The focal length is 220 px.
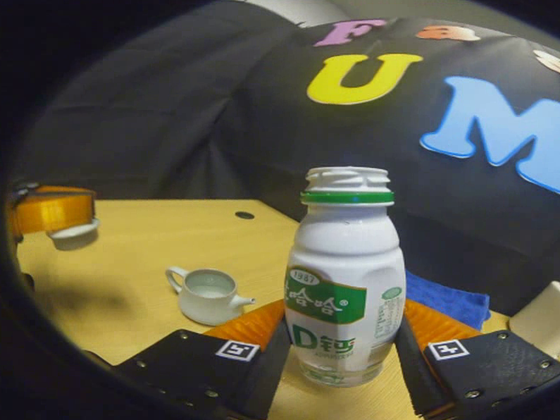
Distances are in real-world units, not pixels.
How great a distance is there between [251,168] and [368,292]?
64.9 cm

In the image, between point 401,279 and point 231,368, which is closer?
point 231,368

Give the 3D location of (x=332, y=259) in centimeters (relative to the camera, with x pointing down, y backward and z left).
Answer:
(2.2, -8.0, -2.0)

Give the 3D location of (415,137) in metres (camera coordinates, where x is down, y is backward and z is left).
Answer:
(-0.184, -0.352, -0.267)

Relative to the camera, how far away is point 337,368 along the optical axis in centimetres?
8.3

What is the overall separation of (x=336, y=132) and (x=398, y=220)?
0.286 m

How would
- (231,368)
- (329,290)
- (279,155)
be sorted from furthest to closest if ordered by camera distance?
(279,155)
(329,290)
(231,368)

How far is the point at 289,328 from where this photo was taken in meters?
0.102

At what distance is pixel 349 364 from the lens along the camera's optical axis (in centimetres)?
8.1

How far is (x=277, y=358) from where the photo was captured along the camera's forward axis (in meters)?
0.086

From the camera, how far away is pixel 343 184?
84mm

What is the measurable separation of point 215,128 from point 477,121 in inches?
29.11

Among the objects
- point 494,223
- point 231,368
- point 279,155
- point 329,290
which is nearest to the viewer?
point 231,368

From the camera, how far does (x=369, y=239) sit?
0.256 ft

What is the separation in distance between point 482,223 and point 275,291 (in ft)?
1.369

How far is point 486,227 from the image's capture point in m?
0.255

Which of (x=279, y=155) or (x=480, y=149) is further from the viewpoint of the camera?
(x=279, y=155)

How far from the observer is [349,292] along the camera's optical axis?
76mm

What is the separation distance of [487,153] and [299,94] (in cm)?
55.5

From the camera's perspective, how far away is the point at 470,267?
27.8 cm

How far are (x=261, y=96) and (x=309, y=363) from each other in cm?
73.9

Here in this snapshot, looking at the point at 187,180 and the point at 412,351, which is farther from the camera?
the point at 187,180

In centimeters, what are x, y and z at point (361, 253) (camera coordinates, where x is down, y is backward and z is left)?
(1.9, -7.6, -3.1)
